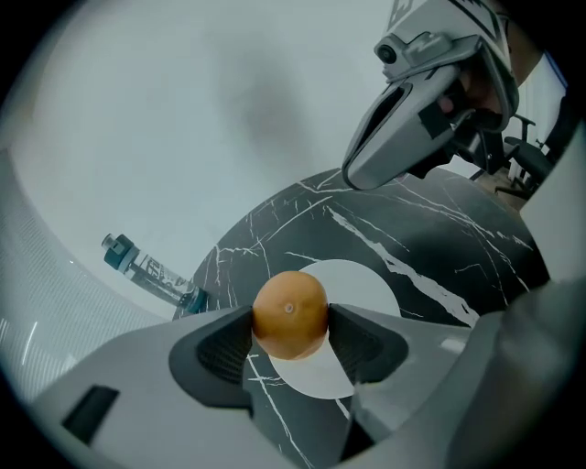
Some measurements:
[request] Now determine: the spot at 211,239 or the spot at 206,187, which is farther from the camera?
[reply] the spot at 211,239
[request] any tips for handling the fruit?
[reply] grip it gently so it doesn't bruise
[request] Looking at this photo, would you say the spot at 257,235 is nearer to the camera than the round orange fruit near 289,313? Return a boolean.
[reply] false
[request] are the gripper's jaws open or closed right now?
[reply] they're closed around a round orange fruit.
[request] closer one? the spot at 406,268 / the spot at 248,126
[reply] the spot at 406,268
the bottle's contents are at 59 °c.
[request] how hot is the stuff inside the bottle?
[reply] it's at 59 °c.
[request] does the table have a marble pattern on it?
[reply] yes, the dark tabletop has white marble-like veins.
